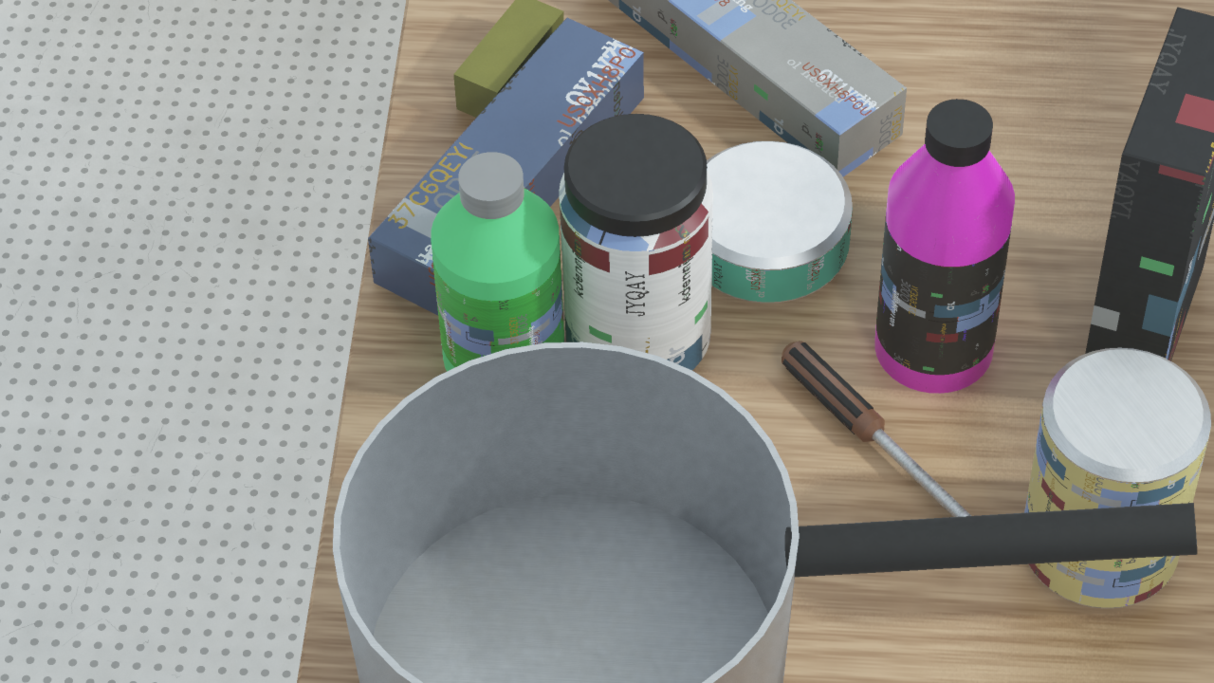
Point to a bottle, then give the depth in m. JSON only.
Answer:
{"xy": [495, 264], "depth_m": 1.353}

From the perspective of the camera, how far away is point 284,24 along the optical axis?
257.9 centimetres

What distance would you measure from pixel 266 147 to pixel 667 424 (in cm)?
122.0

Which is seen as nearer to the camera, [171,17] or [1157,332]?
[1157,332]

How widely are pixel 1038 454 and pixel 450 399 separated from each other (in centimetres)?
26.6

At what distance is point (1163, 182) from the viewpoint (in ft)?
4.243

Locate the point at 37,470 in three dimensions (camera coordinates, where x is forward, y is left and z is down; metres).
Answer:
(2.285, 0.448, 0.101)

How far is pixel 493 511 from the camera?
138.4 cm

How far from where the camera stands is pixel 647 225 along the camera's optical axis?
1331mm

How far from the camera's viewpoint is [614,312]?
54.30 inches

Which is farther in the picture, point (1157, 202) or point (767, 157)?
point (767, 157)

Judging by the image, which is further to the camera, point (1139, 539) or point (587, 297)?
point (587, 297)

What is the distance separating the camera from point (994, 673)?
4.361 feet

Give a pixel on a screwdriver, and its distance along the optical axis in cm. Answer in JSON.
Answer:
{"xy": [857, 415], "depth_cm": 140.1}

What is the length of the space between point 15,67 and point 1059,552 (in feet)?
5.079

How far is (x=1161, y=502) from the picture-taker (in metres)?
1.281

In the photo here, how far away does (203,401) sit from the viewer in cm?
232.3

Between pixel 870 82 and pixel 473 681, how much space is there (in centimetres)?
39.3

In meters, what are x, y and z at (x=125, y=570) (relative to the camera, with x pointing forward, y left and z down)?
(2.225, 0.369, 0.176)
